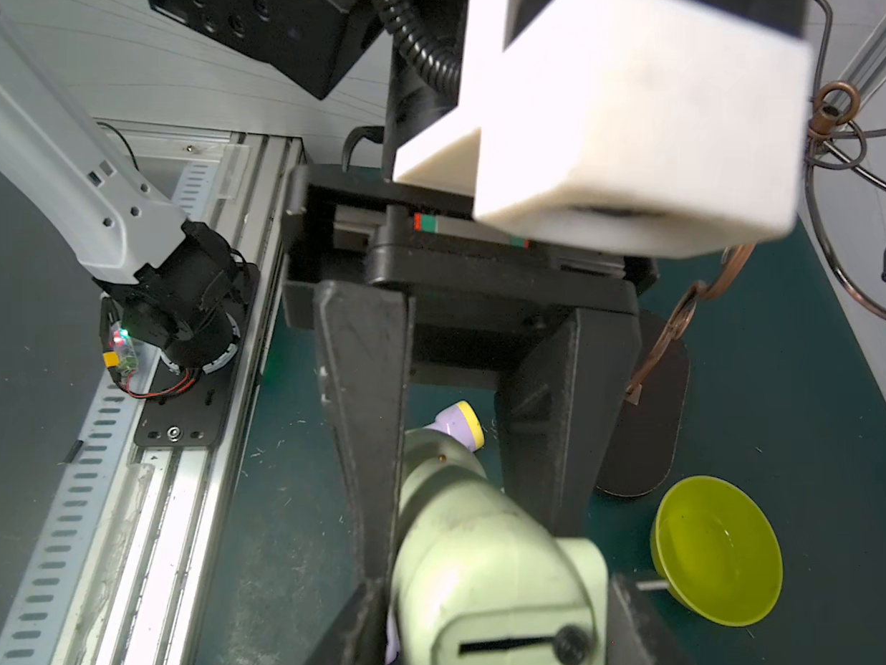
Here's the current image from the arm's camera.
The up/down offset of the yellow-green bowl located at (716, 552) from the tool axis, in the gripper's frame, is 0.293 meters down.
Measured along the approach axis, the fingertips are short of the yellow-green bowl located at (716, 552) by 0.263 meters.
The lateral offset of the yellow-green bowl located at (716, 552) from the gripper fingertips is 0.216 meters to the right.
